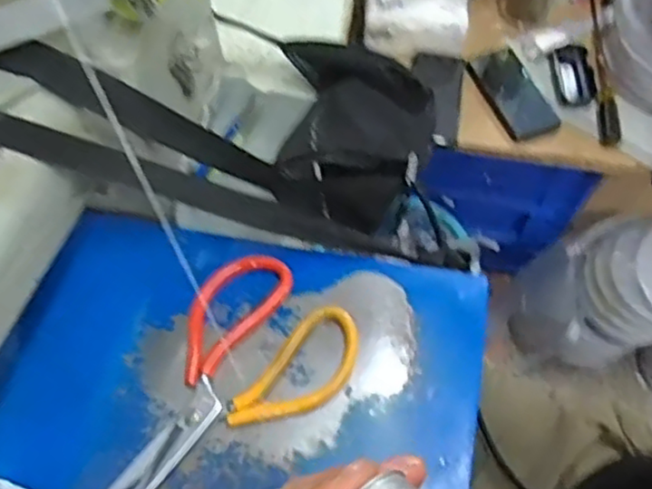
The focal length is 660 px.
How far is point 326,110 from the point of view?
561mm

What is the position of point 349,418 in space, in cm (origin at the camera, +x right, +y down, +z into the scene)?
(1.6, 11.8, 44.5)

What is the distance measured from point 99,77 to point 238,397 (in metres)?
0.225

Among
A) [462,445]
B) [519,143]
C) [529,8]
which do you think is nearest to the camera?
[462,445]

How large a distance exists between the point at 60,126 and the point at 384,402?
0.897 feet

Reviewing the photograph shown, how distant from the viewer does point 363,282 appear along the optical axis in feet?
1.603

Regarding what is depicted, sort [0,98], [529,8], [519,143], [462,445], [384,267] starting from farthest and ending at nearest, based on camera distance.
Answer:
[529,8] → [519,143] → [384,267] → [462,445] → [0,98]

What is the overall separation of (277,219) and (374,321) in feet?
0.329

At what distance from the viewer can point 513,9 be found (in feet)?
3.491

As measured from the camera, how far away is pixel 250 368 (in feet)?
1.521

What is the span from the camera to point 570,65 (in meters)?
0.970

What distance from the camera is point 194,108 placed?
535 mm

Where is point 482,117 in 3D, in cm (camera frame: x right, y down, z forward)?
(21.5, -17.3, 90.2)

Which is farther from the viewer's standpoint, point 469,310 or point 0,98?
point 469,310

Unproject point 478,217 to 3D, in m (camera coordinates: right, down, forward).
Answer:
(0.267, -0.046, 1.151)

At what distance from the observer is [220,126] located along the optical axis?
0.594 metres

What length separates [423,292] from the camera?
484 mm

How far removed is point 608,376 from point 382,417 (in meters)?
0.933

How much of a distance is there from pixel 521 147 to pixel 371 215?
43.1 cm

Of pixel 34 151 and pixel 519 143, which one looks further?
pixel 519 143

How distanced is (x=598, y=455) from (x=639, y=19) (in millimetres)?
579

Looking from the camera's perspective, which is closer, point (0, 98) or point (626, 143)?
point (0, 98)

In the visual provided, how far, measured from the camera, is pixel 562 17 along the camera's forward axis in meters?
1.027
